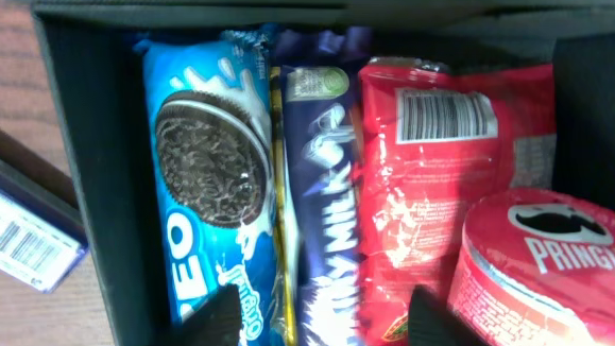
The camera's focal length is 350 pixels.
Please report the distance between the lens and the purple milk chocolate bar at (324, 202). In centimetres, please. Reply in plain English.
Seen from the camera, the purple milk chocolate bar at (324, 202) lies at a depth of 13.0 centimetres.
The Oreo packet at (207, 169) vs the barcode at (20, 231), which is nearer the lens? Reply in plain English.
Weighing the Oreo packet at (207, 169) against the barcode at (20, 231) for camera distance, the nearer is the Oreo packet.
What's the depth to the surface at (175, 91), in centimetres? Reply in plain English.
The z-distance from the camera to the surface at (175, 91) is 11.2 centimetres.
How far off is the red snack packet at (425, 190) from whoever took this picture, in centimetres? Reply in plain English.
The camera sees the red snack packet at (425, 190) at a depth of 13.7 centimetres.
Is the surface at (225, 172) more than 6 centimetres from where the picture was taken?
yes
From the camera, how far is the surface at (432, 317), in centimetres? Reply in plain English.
In camera coordinates, the surface at (432, 317) has a depth of 7.1 centimetres.
